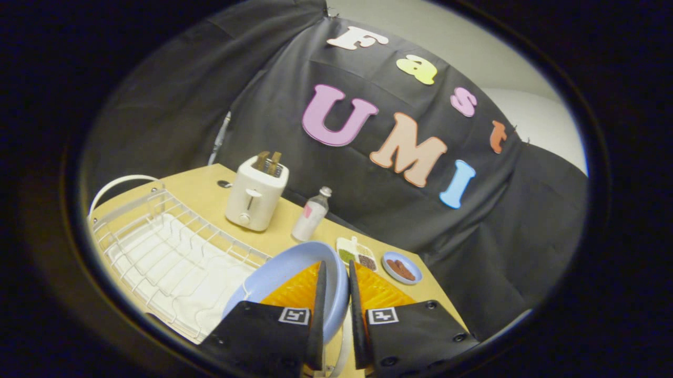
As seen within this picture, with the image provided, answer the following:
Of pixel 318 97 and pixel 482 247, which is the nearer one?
pixel 318 97

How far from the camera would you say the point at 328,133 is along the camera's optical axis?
741mm

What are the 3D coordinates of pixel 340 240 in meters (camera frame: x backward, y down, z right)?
(-0.579, 0.178, 0.002)

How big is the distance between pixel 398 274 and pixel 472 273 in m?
0.704

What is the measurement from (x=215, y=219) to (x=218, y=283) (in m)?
0.236

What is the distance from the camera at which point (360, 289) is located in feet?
0.314

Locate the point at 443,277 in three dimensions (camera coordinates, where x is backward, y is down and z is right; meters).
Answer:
(-0.881, 0.636, 0.695)

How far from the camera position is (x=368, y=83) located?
0.667 meters

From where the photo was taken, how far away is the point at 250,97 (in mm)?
628

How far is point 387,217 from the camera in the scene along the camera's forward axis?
851 millimetres

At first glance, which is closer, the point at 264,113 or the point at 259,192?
the point at 259,192

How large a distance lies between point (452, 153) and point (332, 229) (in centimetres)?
77.0

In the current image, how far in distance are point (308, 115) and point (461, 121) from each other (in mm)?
844

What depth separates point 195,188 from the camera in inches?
17.17

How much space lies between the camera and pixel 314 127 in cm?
73.1

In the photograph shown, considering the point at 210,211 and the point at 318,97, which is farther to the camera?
the point at 318,97

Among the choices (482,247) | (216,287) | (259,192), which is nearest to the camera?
(216,287)

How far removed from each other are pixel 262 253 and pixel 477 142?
1176 mm

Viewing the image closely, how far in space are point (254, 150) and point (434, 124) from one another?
912 mm

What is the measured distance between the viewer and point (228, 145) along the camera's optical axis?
0.704m

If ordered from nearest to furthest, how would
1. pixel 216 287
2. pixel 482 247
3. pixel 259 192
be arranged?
pixel 216 287 → pixel 259 192 → pixel 482 247

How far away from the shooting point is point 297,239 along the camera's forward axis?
47.9 centimetres

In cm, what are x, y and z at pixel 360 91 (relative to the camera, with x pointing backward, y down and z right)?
(-68.0, -58.0, 9.6)
